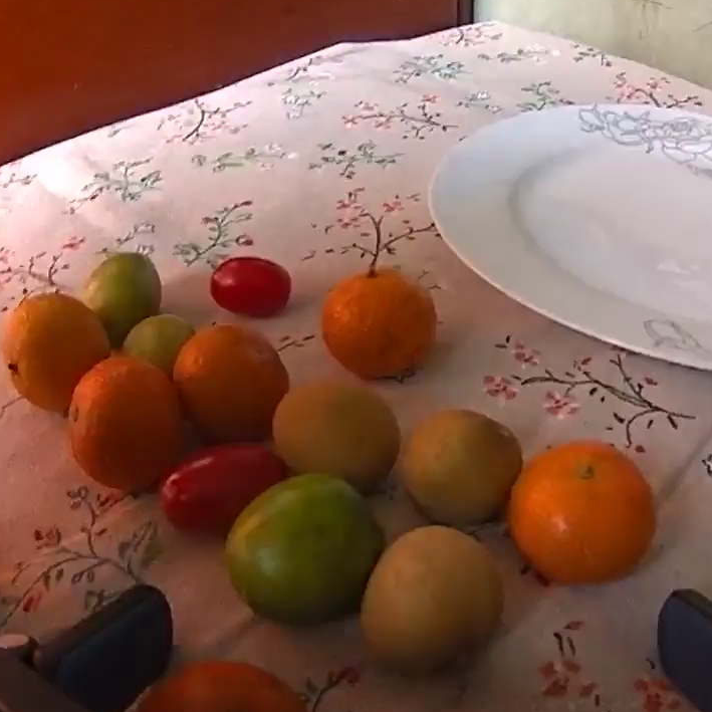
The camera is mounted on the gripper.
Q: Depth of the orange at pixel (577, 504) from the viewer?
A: Along the camera's viewing axis, the orange at pixel (577, 504) is 0.152m out.
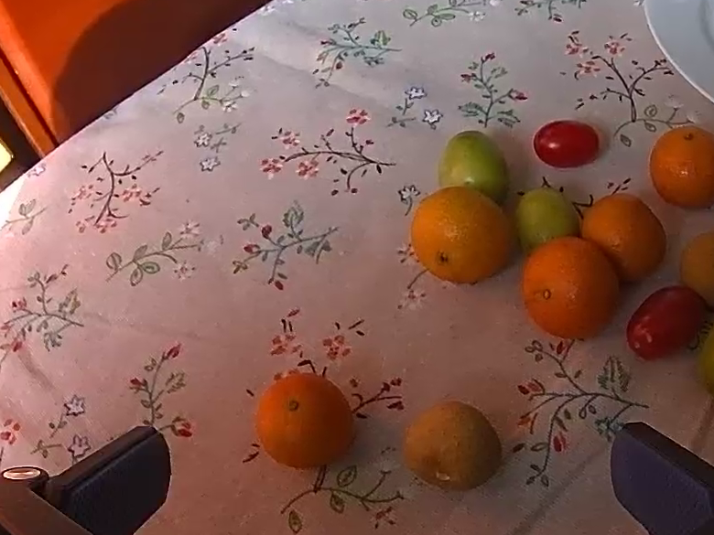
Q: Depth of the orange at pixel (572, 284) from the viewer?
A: Along the camera's viewing axis, the orange at pixel (572, 284) is 0.211m out.
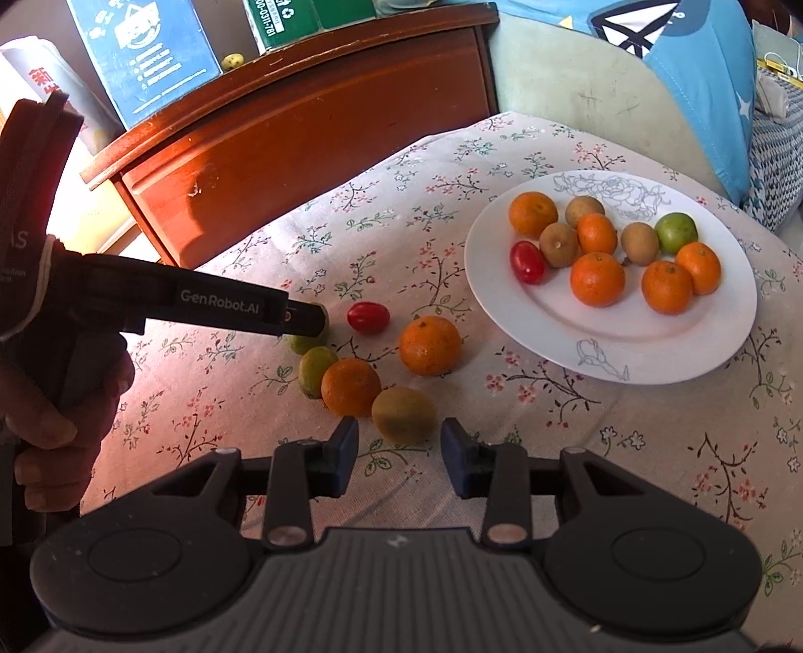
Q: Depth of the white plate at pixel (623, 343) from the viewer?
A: Along the camera's viewing axis, the white plate at pixel (623, 343) is 0.170m out.
